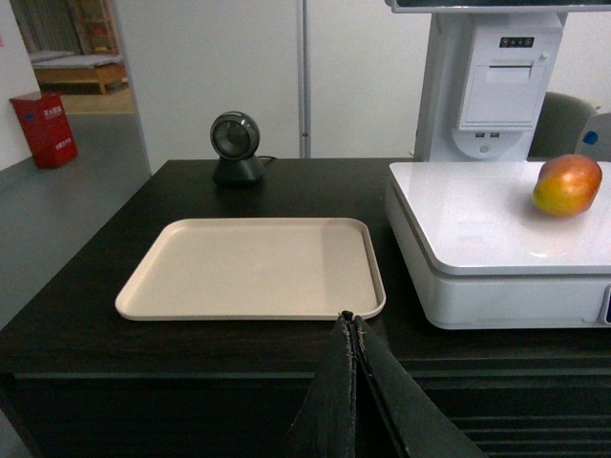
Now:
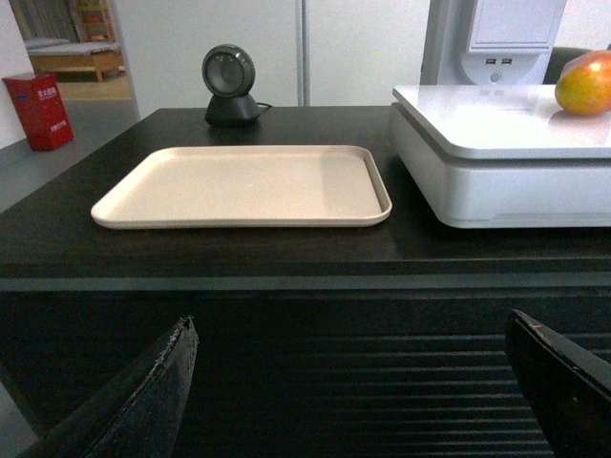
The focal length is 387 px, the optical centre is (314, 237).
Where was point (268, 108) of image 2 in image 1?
[271, 160]
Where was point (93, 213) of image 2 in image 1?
[117, 304]
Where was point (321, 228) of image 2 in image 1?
[322, 320]
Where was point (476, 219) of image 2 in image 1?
[460, 323]
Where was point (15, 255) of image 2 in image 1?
[51, 350]
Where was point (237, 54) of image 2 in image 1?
[242, 121]
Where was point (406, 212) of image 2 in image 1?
[398, 298]
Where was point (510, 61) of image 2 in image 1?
[497, 135]
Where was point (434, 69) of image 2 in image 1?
[428, 140]
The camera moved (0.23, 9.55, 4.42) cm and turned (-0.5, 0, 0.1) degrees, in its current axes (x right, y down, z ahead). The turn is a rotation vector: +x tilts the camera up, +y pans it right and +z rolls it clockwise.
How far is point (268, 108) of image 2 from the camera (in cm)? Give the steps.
Same point in image 1: (271, 160)
Lens distortion: small
Corrected for the turn = (271, 160) rotated by (0.5, 0, -0.1) degrees = (271, 157)
Shift in y = 157 − 108 = 49 px
Pixels from centre = 157 − 237 = -80 px
Depth = (focal length × move down − pixels from centre × move ahead) ÷ shift = (387 × 9.55 − (-80) × 4.42) ÷ 49 = (3695.85 − (-353.6)) ÷ 49 = 4049.45 ÷ 49 = 82.6 cm
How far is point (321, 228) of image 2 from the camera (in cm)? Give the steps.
Same point in image 1: (322, 320)
Lens distortion: small
Corrected for the turn = (322, 320) rotated by (0.5, 0, -0.1) degrees = (322, 316)
Shift in y = 316 − 228 = 88 px
Pixels from centre = 316 − 237 = 79 px
Depth = (focal length × move down − pixels from centre × move ahead) ÷ shift = (387 × 9.55 − 79 × 4.42) ÷ 88 = (3695.85 − 349.18) ÷ 88 = 3346.67 ÷ 88 = 38.0 cm
